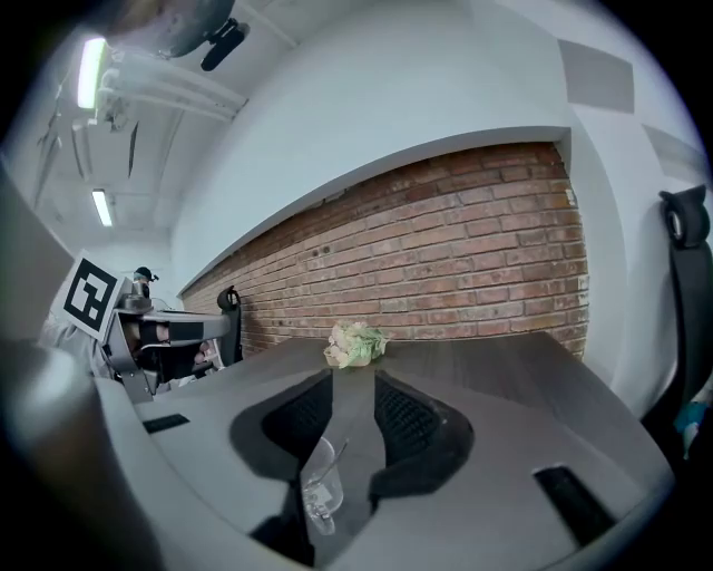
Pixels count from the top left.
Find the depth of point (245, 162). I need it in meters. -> 0.835 m.
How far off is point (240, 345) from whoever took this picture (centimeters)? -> 94.5 cm.
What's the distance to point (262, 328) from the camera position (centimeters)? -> 110.6 cm.
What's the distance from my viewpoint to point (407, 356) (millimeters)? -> 517 mm.
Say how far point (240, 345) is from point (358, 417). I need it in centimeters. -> 100.9 cm.
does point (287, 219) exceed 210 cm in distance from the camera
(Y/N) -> N.
